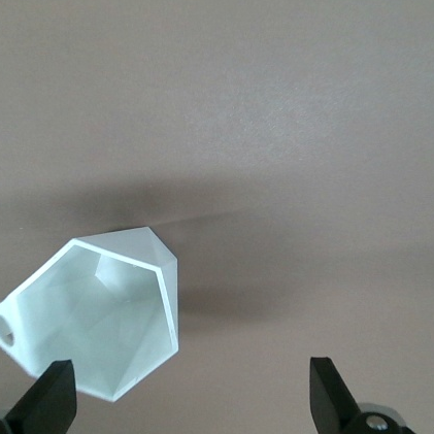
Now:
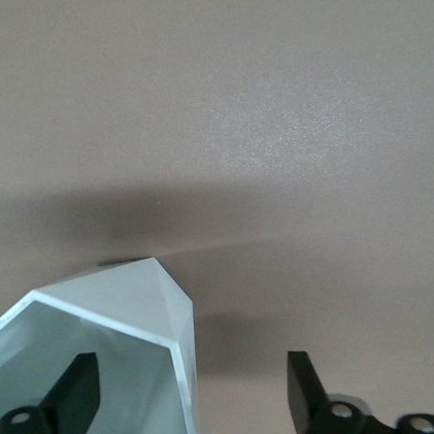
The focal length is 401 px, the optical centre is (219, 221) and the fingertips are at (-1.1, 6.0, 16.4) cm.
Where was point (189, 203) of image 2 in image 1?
[173, 186]
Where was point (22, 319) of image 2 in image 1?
[66, 257]
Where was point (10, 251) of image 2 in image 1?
[41, 224]
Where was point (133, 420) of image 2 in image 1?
[132, 344]
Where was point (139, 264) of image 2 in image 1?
[137, 230]
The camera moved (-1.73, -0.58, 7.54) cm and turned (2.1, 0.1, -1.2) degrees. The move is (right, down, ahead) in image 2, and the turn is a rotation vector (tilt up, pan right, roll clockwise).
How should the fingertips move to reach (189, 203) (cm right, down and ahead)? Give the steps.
Same point in image 1: (173, 186)
Lens distortion: small
With the camera's turn undone = (173, 186) rotated by (-2.1, -0.1, 1.2) degrees = (173, 200)
Shift in x = 173 - 189 = -16 px
Pixels from centre = 173 - 219 = -46 px
Depth = (focal length * move right - pixels from centre * move ahead) / shift = (401 * (-1.73) - (-46) * 7.54) / (-16) = (-693.73 - (-346.84)) / (-16) = -346.89 / (-16) = 21.7 cm
Right of the camera = (x - centre x) * depth / focal length = (189 - 219) * 21.7 / 401 = -1.6 cm
Down from the camera = (y - centre y) * depth / focal length = (203 - 221) * 21.7 / 401 = -1.0 cm
Offset = (right, down, depth) - fingertips = (-1.6, -1.0, 21.7) - (-1.1, 6.0, 16.4) = (-0.5, -7.0, 5.3) cm
Between the fingers? no
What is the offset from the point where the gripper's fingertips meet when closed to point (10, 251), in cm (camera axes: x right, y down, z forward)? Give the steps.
Same point in image 1: (41, 224)
Lens distortion: small
With the camera's turn undone = (41, 224) rotated by (-2.1, -0.1, 1.2) degrees = (40, 235)
Shift in x = 40 - 10 = 30 px
Pixels from centre = 40 - 219 = -179 px
Depth = (focal length * move right - pixels from centre * move ahead) / shift = (401 * (-1.73) - (-179) * 7.54) / 30 = (-693.73 - (-1349.66)) / 30 = 655.93 / 30 = 21.9 cm
Right of the camera = (x - centre x) * depth / focal length = (10 - 219) * 21.9 / 401 = -11.4 cm
Down from the camera = (y - centre y) * depth / focal length = (251 - 221) * 21.9 / 401 = 1.6 cm
Offset = (right, down, depth) - fingertips = (-11.4, 1.6, 21.9) - (-1.1, 6.0, 16.4) = (-10.3, -4.4, 5.5) cm
Between the fingers? no
